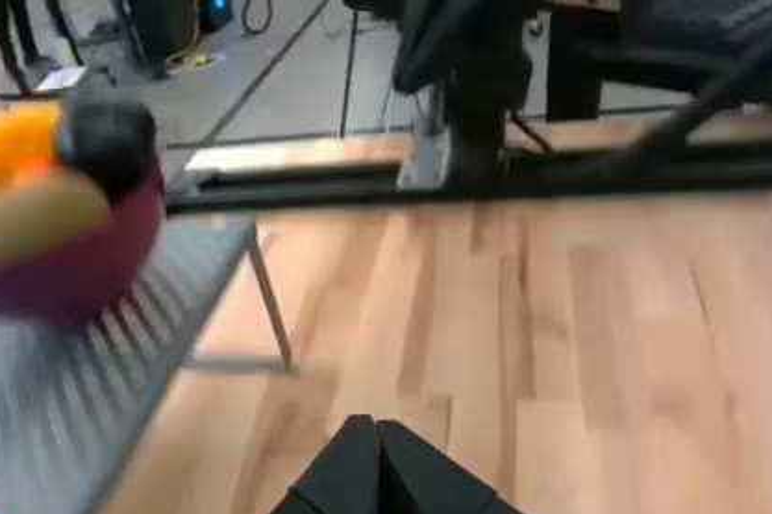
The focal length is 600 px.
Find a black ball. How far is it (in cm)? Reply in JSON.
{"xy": [106, 128], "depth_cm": 32.1}
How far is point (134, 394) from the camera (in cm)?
29.9
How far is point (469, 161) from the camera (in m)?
0.616
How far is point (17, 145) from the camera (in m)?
0.334
